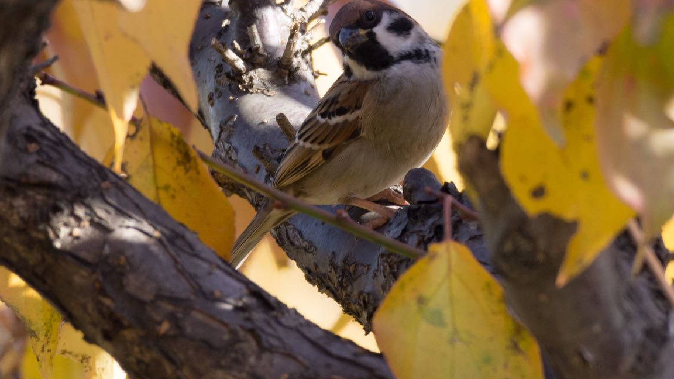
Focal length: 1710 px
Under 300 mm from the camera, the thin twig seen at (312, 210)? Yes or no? no
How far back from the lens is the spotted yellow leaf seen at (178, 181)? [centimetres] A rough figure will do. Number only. 73
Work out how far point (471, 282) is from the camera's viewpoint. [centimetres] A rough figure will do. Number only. 61
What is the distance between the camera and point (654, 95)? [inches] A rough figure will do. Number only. 19
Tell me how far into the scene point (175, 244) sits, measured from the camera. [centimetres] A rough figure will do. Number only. 69
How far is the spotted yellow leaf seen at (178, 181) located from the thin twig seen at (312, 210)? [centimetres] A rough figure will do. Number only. 6
